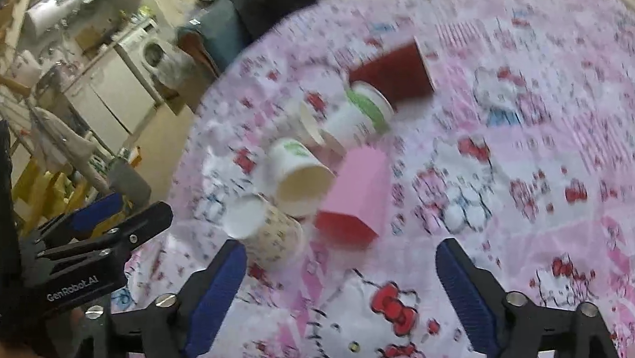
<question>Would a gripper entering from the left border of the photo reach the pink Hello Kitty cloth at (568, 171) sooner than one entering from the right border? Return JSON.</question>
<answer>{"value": "no"}</answer>
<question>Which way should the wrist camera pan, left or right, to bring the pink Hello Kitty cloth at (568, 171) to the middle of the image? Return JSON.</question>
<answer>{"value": "right"}</answer>
